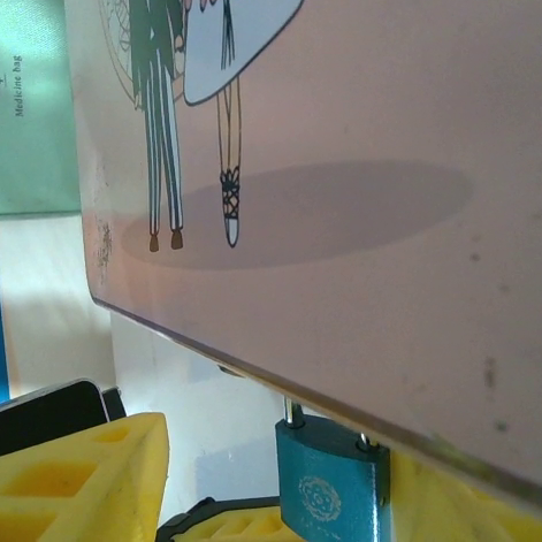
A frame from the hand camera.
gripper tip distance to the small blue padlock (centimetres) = 1.7
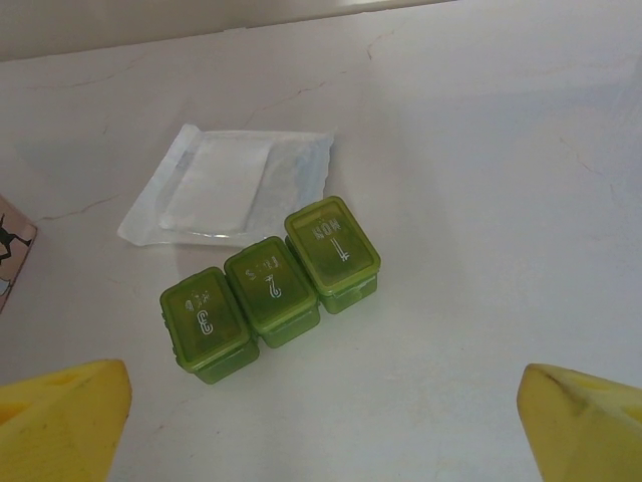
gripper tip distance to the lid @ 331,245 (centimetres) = 7.8
